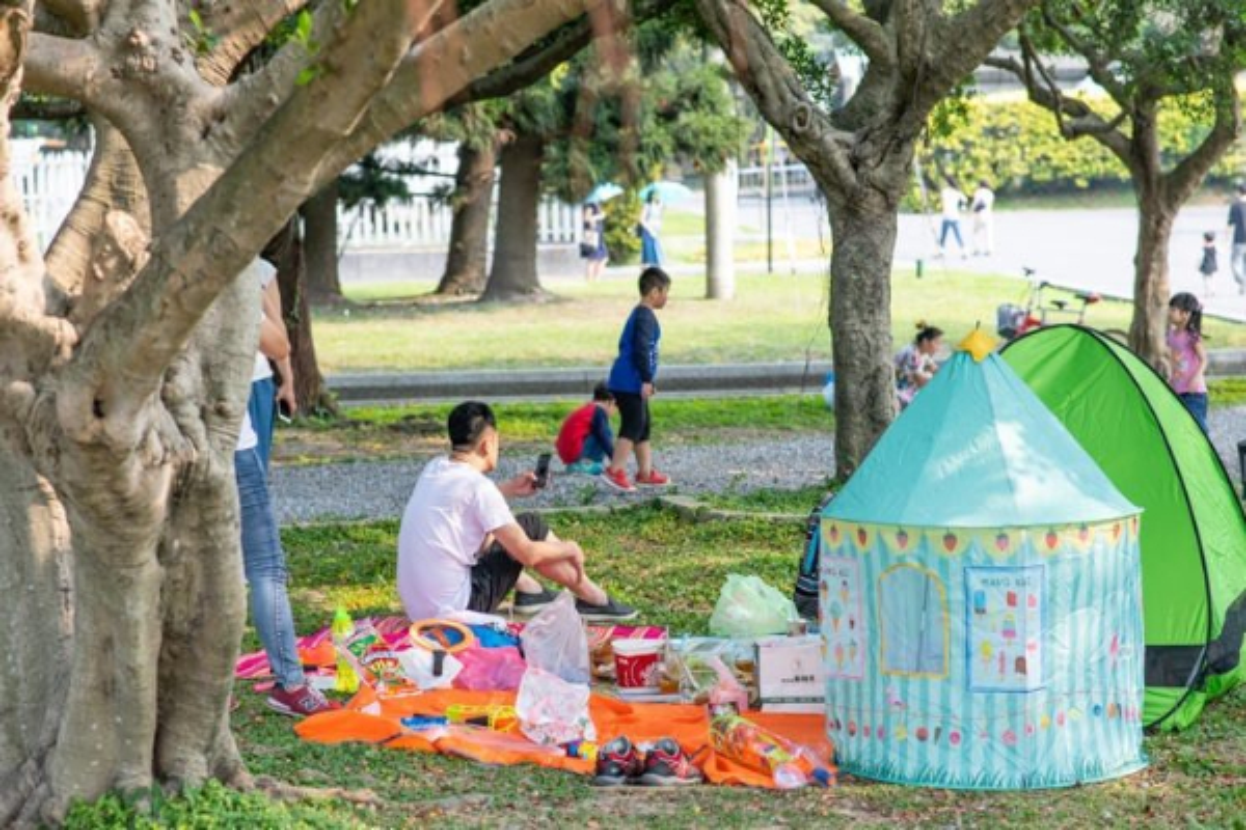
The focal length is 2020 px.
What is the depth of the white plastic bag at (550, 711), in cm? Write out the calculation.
Edge pixels: (515, 707), (589, 707)
Real size ≈ 26.0 cm
Size in pixels = 589 − 515 = 74 px
Distance = focal length × real size / size in pixels = 2020 × 26.0 / 74 = 709.7 cm
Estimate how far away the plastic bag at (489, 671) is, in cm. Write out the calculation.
Edge pixels: (461, 668), (525, 669)
Real size ≈ 24.2 cm
Size in pixels = √((525 − 461)² + (669 − 668)²) = 64 px
Distance = focal length × real size / size in pixels = 2020 × 24.2 / 64 = 763.8 cm
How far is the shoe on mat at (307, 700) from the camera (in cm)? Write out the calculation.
Edge pixels: (267, 704), (337, 702)
Real size ≈ 25.6 cm
Size in pixels = √((337 − 267)² + (704 − 702)²) = 70 px
Distance = focal length × real size / size in pixels = 2020 × 25.6 / 70 = 738.7 cm
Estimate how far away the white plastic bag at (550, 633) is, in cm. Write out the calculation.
Edge pixels: (566, 591), (566, 682)
Real size ≈ 34.4 cm
Size in pixels = 682 − 591 = 91 px
Distance = focal length × real size / size in pixels = 2020 × 34.4 / 91 = 763.6 cm
